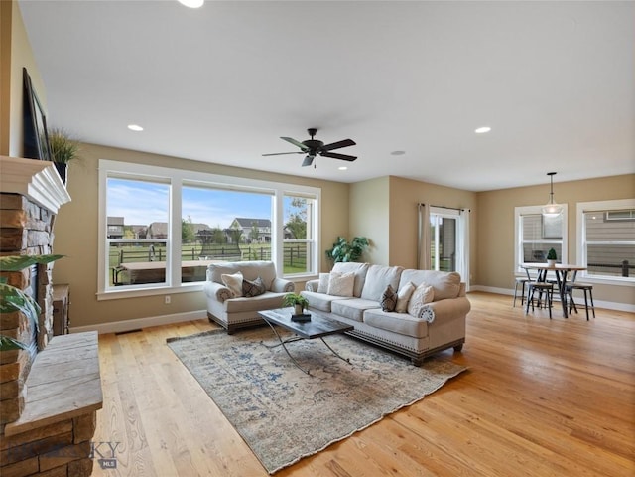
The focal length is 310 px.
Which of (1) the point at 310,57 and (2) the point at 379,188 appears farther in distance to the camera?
(2) the point at 379,188

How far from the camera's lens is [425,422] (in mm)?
2295

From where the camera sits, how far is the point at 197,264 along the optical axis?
5293mm

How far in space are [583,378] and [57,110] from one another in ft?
19.5

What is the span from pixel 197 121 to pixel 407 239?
467 centimetres

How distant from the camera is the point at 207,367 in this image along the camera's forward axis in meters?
3.21

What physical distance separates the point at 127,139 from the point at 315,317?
11.1 ft

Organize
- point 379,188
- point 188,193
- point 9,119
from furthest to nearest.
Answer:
1. point 379,188
2. point 188,193
3. point 9,119

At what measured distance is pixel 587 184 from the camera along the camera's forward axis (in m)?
6.42

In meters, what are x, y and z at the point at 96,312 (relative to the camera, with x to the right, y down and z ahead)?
(-3.08, 1.03, 4.28)

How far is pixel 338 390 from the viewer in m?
2.75

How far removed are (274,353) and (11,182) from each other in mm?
2837

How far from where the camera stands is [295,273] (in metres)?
6.43

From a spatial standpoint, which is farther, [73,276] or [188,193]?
[188,193]

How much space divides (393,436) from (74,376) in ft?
6.76

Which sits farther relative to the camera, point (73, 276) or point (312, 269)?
point (312, 269)

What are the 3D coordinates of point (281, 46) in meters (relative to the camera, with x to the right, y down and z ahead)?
(-0.25, -1.33, 2.12)

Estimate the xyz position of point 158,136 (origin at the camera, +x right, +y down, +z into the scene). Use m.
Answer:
(-2.04, -1.30, 3.94)

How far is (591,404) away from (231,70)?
13.2 feet

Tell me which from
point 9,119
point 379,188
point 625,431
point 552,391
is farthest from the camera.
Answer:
point 379,188

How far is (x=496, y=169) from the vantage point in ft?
18.4

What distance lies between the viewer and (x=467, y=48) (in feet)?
6.97

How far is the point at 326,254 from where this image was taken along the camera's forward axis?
22.1 feet
